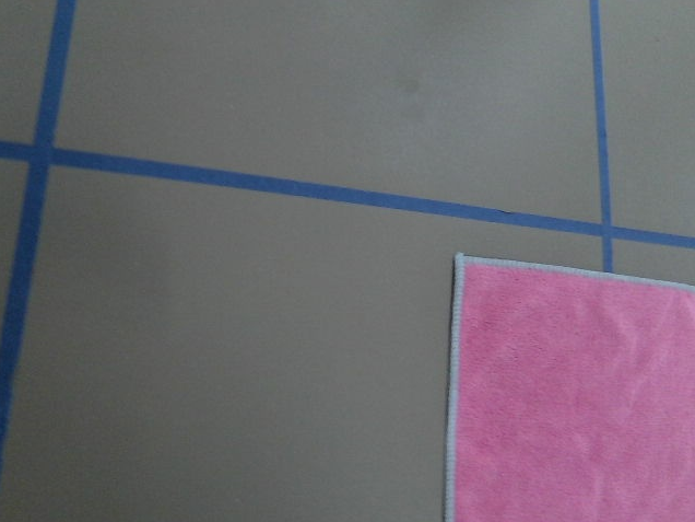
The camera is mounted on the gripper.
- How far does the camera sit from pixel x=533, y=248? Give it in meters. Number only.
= 0.381
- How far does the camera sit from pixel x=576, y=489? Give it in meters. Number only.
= 0.363
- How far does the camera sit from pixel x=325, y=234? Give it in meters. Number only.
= 0.325
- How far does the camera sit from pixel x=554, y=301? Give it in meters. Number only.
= 0.378
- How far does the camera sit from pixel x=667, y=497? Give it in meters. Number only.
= 0.390
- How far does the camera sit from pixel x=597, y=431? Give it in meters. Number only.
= 0.375
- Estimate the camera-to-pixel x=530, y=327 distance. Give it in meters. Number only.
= 0.368
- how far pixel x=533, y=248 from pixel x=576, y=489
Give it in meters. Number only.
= 0.176
